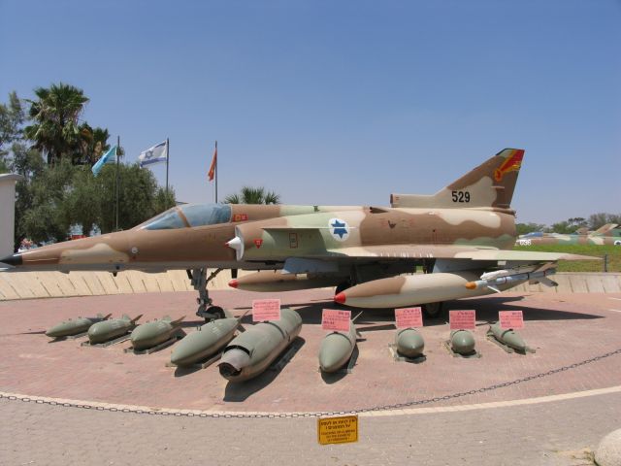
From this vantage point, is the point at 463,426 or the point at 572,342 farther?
the point at 572,342

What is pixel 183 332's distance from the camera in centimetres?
1062

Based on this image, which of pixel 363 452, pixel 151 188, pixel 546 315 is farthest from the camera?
pixel 151 188

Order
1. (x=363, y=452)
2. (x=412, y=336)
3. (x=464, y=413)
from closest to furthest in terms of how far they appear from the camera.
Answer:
(x=363, y=452) → (x=464, y=413) → (x=412, y=336)

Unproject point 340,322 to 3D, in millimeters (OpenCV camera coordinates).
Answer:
(521, 1580, 7930)

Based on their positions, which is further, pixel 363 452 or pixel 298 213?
pixel 298 213

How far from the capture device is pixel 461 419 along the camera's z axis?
5066mm

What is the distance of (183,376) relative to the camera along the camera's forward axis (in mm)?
7309

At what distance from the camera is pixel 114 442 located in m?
4.65

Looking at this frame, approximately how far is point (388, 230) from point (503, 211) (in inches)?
198

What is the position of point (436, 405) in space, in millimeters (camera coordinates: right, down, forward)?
(1610, 2207, 5770)

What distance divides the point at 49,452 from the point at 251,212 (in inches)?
330

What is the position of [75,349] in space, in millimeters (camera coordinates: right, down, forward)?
(-4829, 2380, 9242)

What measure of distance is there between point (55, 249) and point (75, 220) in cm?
2664

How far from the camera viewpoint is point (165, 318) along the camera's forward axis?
10.0m

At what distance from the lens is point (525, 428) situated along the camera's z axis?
15.9ft

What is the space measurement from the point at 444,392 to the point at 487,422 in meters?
1.34

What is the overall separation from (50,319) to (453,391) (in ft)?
36.9

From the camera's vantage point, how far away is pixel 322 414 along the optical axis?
5387mm

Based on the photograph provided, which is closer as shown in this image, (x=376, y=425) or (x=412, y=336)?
(x=376, y=425)

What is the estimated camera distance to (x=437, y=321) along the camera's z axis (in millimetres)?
12133

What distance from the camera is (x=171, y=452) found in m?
4.38

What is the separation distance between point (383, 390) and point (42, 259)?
26.5ft
